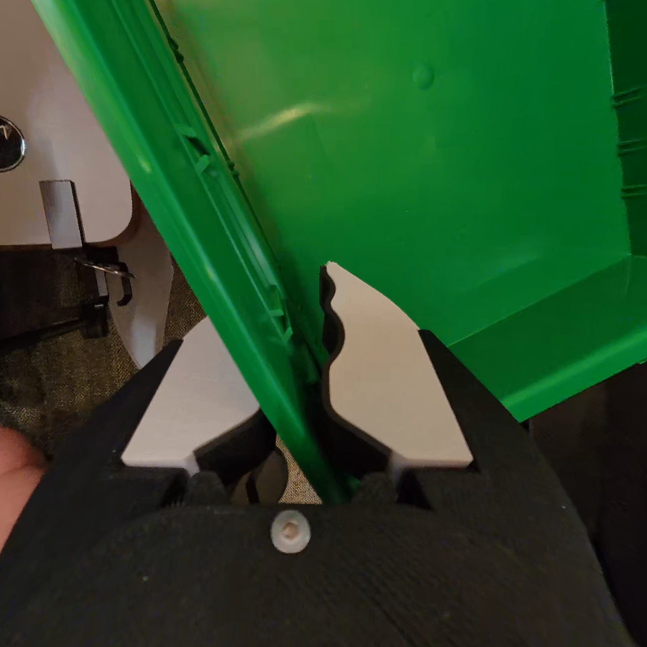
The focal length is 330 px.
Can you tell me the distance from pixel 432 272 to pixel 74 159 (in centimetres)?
23.6

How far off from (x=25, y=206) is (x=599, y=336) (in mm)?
339

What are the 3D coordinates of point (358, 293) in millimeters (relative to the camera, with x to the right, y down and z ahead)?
(11, -10, 111)

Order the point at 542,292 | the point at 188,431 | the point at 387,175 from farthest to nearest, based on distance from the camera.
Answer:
the point at 542,292
the point at 387,175
the point at 188,431

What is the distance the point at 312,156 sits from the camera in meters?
0.143

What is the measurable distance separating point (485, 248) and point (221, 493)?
6.99 inches

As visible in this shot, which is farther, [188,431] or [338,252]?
[338,252]

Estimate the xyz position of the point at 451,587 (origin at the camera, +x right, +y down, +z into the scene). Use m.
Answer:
(0.017, 0.035, 0.048)

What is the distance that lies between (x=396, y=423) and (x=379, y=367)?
0.055ft

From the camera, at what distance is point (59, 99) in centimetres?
19.1

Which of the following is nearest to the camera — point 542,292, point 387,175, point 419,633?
point 419,633

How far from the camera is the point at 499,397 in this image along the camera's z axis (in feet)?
0.548

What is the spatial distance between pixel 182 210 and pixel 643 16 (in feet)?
0.752

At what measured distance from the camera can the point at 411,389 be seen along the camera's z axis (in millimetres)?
81

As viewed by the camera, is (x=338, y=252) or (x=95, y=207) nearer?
(x=338, y=252)

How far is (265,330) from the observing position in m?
0.080

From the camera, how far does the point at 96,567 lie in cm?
4.6

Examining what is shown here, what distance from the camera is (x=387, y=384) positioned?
0.081m

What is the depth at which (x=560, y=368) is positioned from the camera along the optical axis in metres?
0.170

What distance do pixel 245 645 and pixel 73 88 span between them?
0.288 m

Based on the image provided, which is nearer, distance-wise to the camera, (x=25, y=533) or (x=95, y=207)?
(x=25, y=533)

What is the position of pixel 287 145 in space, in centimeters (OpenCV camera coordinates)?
(-1.6, -7.8, 13.9)

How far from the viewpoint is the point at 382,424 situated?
72 mm
